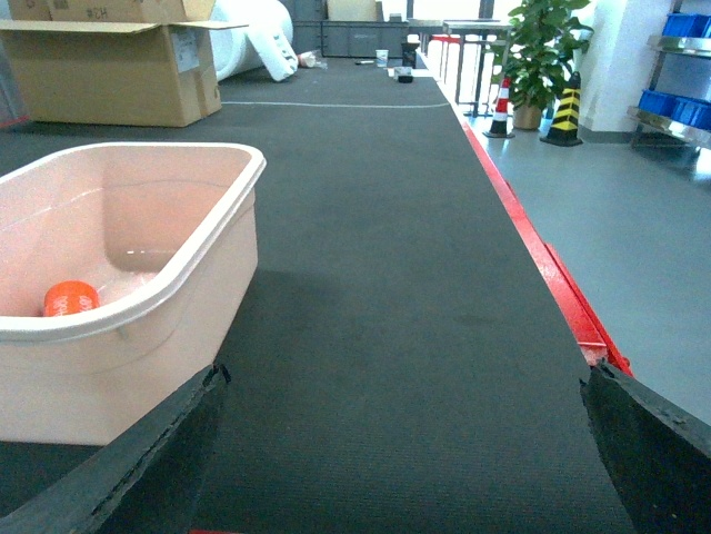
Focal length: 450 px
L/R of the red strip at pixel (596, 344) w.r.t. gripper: Right.
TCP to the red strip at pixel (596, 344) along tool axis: 11.1in.
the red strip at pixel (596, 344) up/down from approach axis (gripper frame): 8.4in down.
